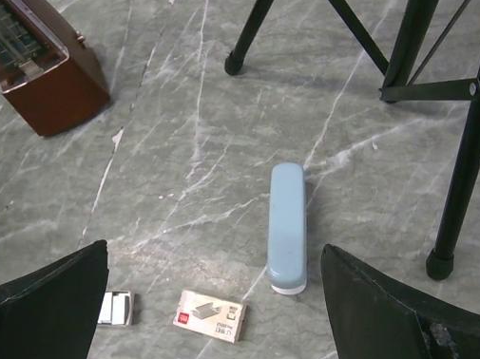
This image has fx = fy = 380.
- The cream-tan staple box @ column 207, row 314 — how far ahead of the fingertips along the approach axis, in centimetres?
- 4.8 centimetres
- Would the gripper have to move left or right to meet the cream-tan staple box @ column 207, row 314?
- left
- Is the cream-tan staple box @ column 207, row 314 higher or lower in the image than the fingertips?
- lower
